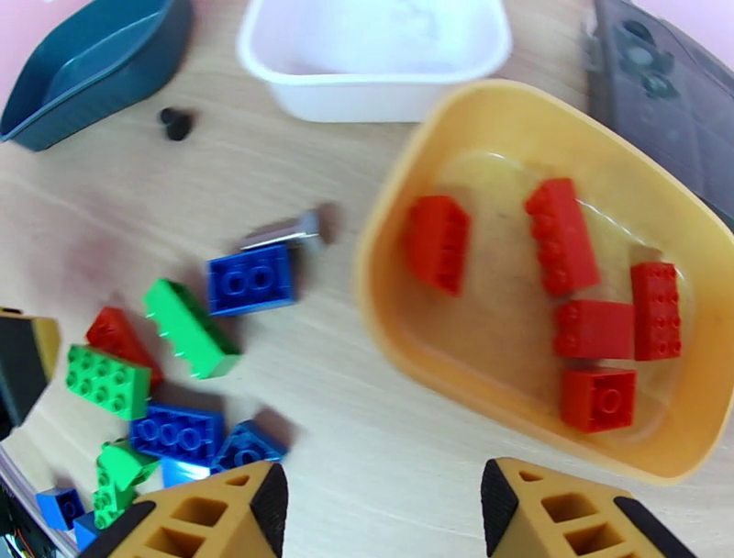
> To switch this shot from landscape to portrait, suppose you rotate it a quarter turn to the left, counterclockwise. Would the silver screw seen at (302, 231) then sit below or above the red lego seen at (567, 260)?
below
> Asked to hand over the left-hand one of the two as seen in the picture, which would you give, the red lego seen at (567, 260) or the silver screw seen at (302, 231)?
the silver screw
